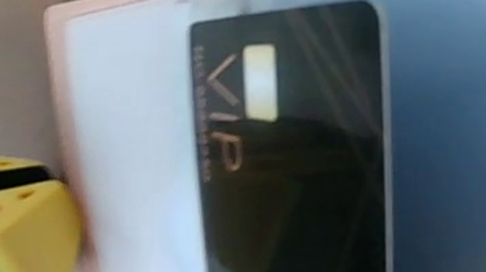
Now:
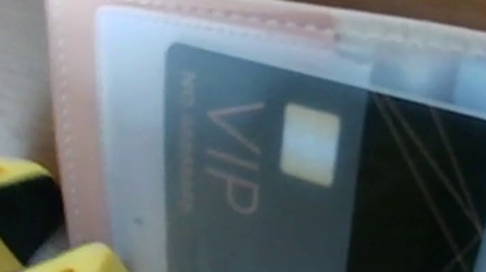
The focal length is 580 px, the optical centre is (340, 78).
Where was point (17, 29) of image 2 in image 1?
[39, 50]
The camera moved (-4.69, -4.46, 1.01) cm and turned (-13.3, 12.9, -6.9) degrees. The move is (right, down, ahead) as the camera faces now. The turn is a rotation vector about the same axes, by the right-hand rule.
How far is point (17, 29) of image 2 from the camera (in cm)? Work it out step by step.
Same point in image 1: (39, 50)
Lens distortion: too large to triangulate
Depth ≈ 11.9 cm
